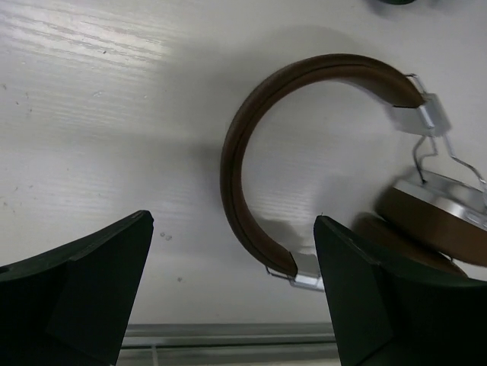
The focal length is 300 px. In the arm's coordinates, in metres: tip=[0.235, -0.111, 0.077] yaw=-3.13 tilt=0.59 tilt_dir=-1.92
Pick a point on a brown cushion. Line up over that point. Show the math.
Brown cushion: pixel (369, 226)
Where the gripper would land: (218, 189)
Error right in the image: about 0.119 m
Error up in the image: about -0.042 m
Image right, in the arm's axes = (cos(yaw), sin(yaw)) = (cos(-3.13), sin(-3.13)) = (-1.000, -0.012)
Image up, in the arm's axes = (-sin(yaw), cos(yaw)) = (0.012, -1.000)
Move = error right * image right + error up * image up = 0.119 * (-1.000, -0.012) + (-0.042) * (0.012, -1.000) = (-0.120, 0.041) m
New position = tip + move = (0.235, -0.111) + (-0.120, 0.041) = (0.115, -0.070) m
Length of the move = sqrt((-0.120)^2 + 0.041^2) = 0.127 m
Lined up before the move (within 0.02 m)? 0.127 >= 0.02, so no
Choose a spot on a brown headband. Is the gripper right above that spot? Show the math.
Brown headband: pixel (370, 74)
Where the gripper would land: (218, 189)
Error right in the image: about 0.092 m
Error up in the image: about 0.070 m
Image right, in the arm's axes = (cos(yaw), sin(yaw)) = (cos(-3.13), sin(-3.13)) = (-1.000, -0.012)
Image up, in the arm's axes = (-sin(yaw), cos(yaw)) = (0.012, -1.000)
Move = error right * image right + error up * image up = 0.092 * (-1.000, -0.012) + 0.070 * (0.012, -1.000) = (-0.091, -0.071) m
New position = tip + move = (0.235, -0.111) + (-0.091, -0.071) = (0.144, -0.182) m
Length of the move = sqrt((-0.091)^2 + (-0.071)^2) = 0.115 m
Lined up (within 0.02 m)? 0.115 >= 0.02, so no
